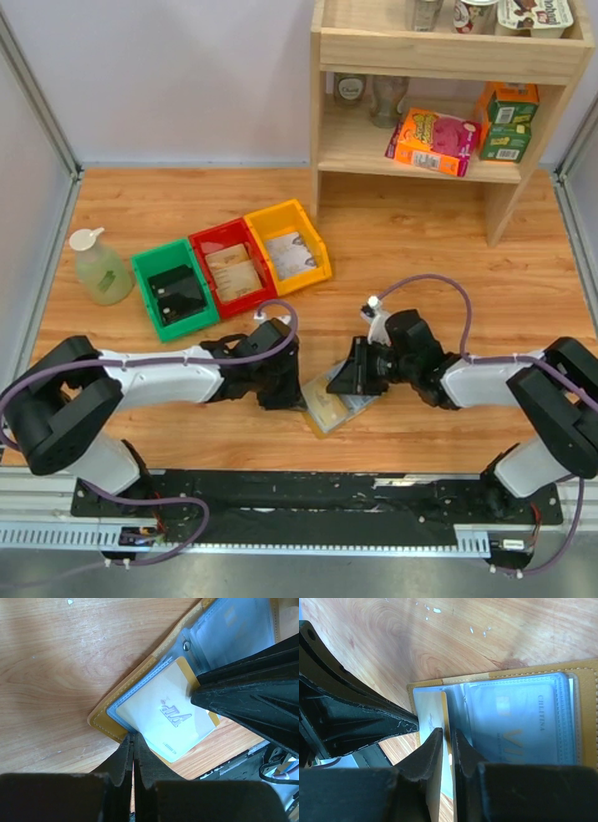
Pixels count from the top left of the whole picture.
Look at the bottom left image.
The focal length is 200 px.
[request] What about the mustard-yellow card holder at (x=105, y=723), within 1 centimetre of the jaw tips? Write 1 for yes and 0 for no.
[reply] 0
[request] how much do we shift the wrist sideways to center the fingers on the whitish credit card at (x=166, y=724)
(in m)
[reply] Right by 0.025 metres.
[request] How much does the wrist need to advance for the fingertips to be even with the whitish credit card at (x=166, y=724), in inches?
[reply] Around 0.3 inches.
